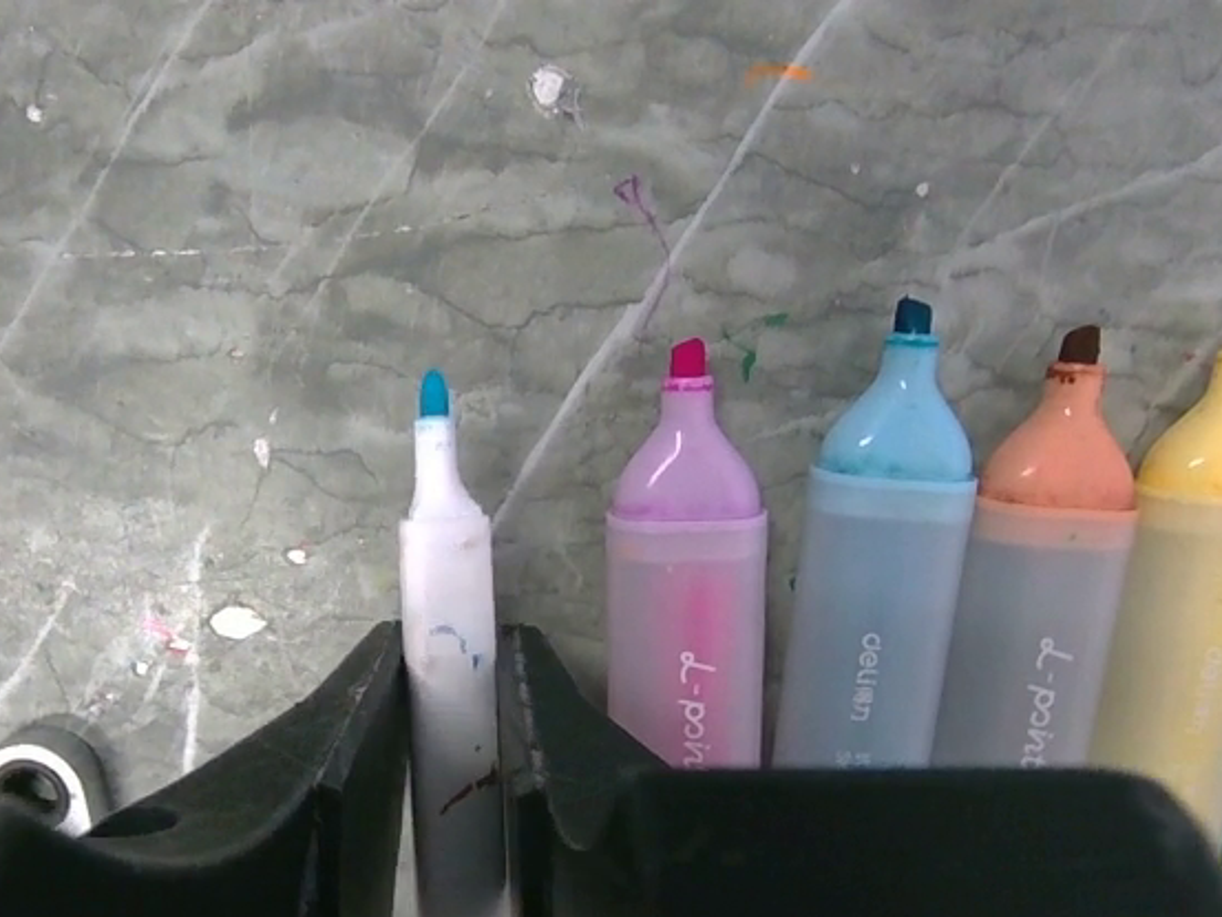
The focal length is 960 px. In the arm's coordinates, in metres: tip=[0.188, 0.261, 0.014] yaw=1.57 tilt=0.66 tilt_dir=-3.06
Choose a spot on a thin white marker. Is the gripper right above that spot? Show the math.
Thin white marker: at (454, 639)
Going straight down, the gripper lands at: (459, 646)
Offset right in the image ≈ 0.000 m
Offset up in the image ≈ 0.005 m
Image right, in the arm's axes = (cos(yaw), sin(yaw)) = (cos(1.57), sin(1.57)) = (0.001, 1.000)
Image up, in the arm's axes = (-sin(yaw), cos(yaw)) = (-1.000, 0.001)
Move = offset right · image right + offset up · image up = 0.000 · (0.001, 1.000) + 0.005 · (-1.000, 0.001) = (-0.005, 0.000) m
New position = tip + move = (0.188, 0.261) + (-0.005, 0.000) = (0.183, 0.261) m
Length of the move = √((-0.005)² + 0.000²) = 0.005 m
Lined up (within 0.02 m)? 0.005 < 0.02, so yes
